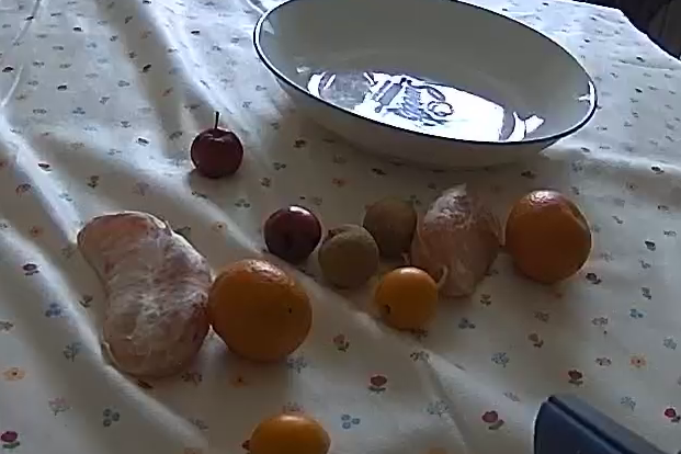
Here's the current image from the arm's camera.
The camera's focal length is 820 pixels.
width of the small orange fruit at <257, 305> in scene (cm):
3.4
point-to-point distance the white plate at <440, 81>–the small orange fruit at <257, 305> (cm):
27.7
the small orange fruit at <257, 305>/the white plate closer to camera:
small orange fruit
